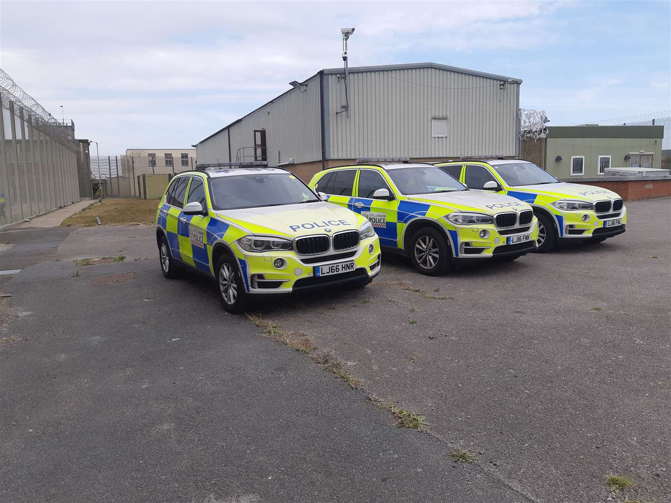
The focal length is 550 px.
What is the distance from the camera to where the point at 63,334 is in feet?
19.6

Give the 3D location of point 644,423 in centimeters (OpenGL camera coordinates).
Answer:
(198, -110, -355)

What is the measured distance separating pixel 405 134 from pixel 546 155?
15437 millimetres

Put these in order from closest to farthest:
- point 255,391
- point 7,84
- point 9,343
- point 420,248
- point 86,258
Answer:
1. point 255,391
2. point 9,343
3. point 420,248
4. point 86,258
5. point 7,84

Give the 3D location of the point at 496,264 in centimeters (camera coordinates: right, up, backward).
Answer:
(265, -22, -911)

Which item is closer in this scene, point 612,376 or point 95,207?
point 612,376

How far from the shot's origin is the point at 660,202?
19.9 m

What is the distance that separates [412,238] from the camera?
8625mm

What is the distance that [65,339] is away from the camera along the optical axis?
227 inches

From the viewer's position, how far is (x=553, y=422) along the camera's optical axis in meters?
3.61

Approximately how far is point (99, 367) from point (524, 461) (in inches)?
142

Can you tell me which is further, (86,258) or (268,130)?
(268,130)

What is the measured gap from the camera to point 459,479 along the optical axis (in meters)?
3.02

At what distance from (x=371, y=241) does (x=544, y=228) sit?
4791 millimetres

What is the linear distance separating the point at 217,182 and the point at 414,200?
3.06 metres

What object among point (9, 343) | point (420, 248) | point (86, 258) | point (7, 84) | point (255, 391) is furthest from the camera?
point (7, 84)

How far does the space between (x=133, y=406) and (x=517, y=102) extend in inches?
884

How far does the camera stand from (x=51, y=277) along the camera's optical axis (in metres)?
9.32

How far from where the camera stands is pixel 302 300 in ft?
22.9

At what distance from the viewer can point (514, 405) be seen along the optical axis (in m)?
3.86

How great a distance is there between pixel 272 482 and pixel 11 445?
1799mm

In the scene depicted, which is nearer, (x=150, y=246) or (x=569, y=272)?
(x=569, y=272)

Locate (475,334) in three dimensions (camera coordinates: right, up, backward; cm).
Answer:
(136, -81, -539)
